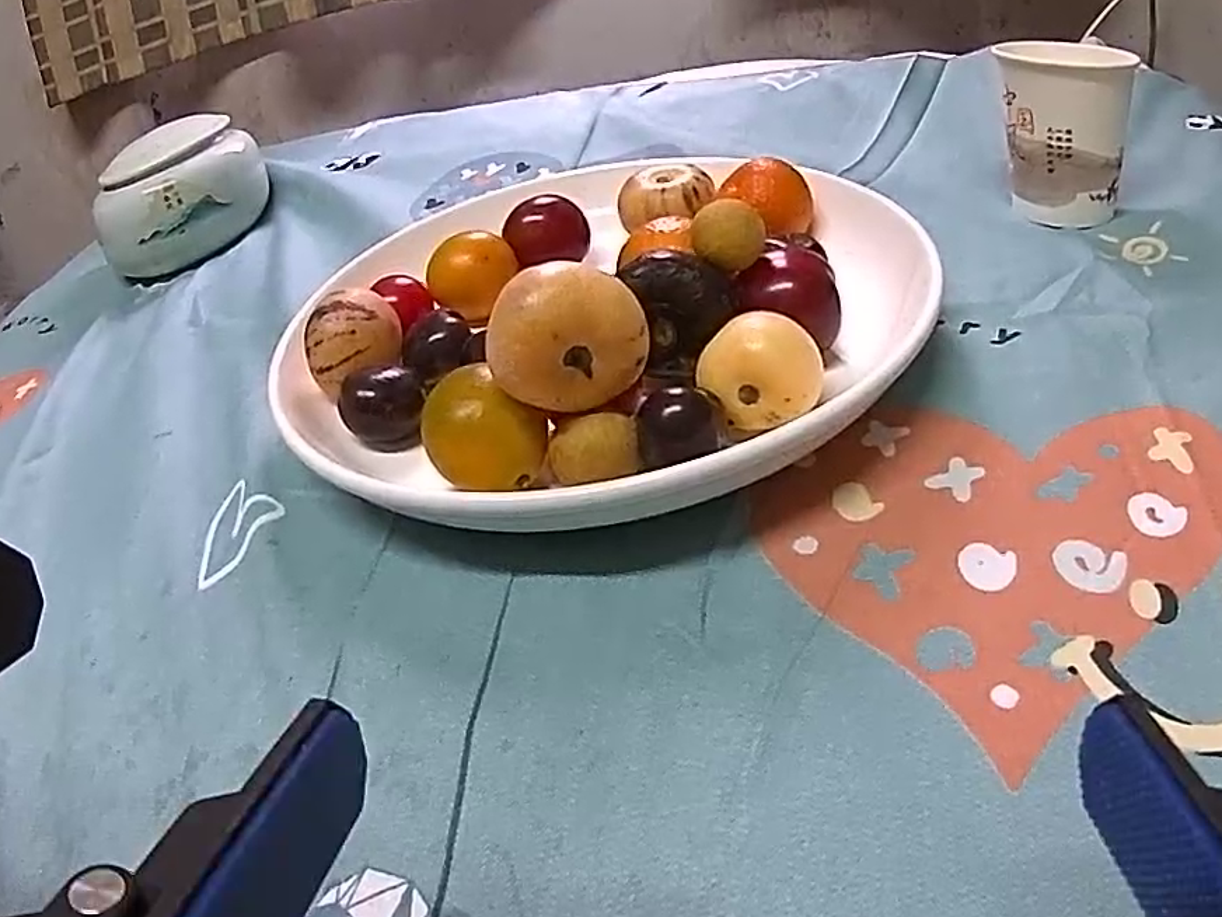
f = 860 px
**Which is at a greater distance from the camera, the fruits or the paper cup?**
paper cup

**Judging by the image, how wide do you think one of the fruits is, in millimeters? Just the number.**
46

